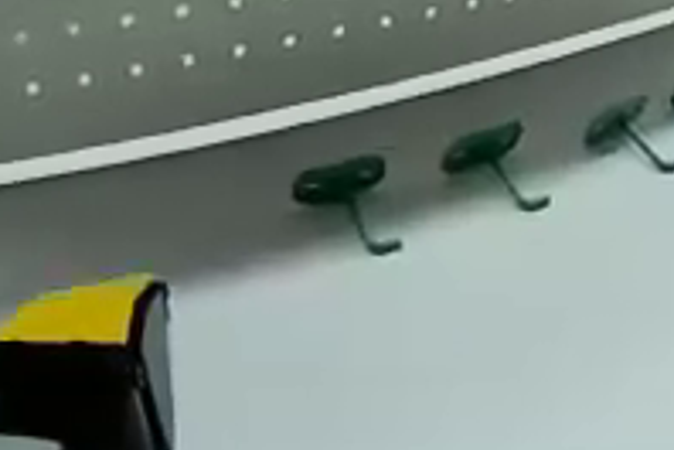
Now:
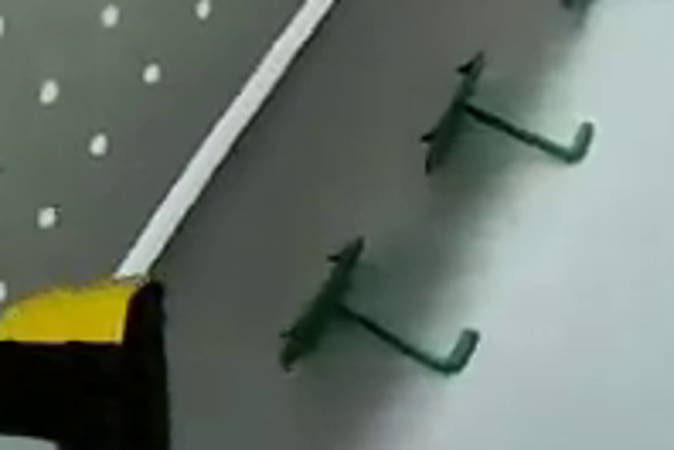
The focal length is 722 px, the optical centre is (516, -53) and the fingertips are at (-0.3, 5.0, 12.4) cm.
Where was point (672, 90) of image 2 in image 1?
[617, 212]
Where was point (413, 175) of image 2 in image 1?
[437, 165]
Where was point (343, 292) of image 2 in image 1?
[356, 190]
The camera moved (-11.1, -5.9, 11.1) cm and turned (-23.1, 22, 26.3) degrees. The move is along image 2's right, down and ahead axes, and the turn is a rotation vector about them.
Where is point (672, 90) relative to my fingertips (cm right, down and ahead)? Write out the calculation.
Match in image 1: (617, 212)
Lens distortion: noticeable, but triangulation still works here
Corrected for the turn = (617, 212) rotated by (23.1, -22, -26.3) degrees = (381, -89)
Parallax in x = 381 - 672 = -291 px
Pixels from centre = 381 - 516 = -135 px
Depth = (focal length * move right - pixels from centre * move ahead) / parallax = (722 * (-11.1) - (-135) * 11.1) / (-291) = (-8014.2 - (-1498.5)) / (-291) = -6515.7 / (-291) = 22.4 cm
Right of the camera ≈ 5.0 cm
Down from the camera ≈ 4.6 cm
From the fingertips = (right, down, depth) - fingertips = (5.0, 4.6, 22.4) - (-0.3, 5.0, 12.4) = (5.3, -0.4, 10.0) cm
Is that point where the fingertips would close? no
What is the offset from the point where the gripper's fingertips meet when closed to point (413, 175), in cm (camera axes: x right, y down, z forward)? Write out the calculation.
Match in image 1: (437, 165)
Lens distortion: small
Corrected for the turn = (437, 165) rotated by (23.1, -22, -26.3) degrees = (195, -40)
Parallax in x = 195 - 413 = -218 px
Pixels from centre = 195 - 516 = -321 px
Depth = (focal length * move right - pixels from centre * move ahead) / parallax = (722 * (-11.1) - (-321) * 11.1) / (-218) = (-8014.2 - (-3563.1)) / (-218) = -4451.1 / (-218) = 20.4 cm
Right of the camera ≈ -3.0 cm
Down from the camera ≈ 6.7 cm
From the fingertips = (right, down, depth) - fingertips = (-3.0, 6.7, 20.4) - (-0.3, 5.0, 12.4) = (-2.7, 1.7, 8.0) cm
Is that point where the fingertips would close? no
